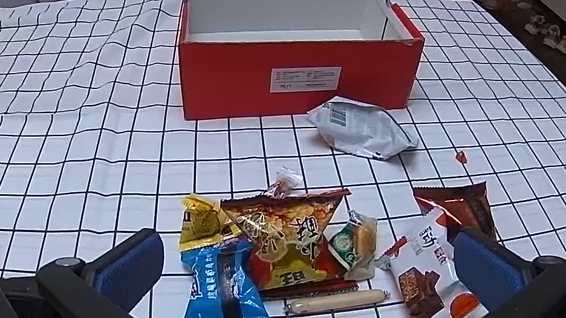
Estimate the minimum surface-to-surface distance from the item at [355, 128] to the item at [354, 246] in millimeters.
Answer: 105 mm
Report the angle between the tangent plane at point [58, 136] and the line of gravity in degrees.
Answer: 90°
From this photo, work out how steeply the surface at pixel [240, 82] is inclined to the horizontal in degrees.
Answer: 87°
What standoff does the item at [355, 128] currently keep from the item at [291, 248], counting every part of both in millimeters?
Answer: 130 mm
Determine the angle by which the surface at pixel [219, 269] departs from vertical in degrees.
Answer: 88°
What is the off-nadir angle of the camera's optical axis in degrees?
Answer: 44°
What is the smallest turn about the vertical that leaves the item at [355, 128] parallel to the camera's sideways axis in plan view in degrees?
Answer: 15°
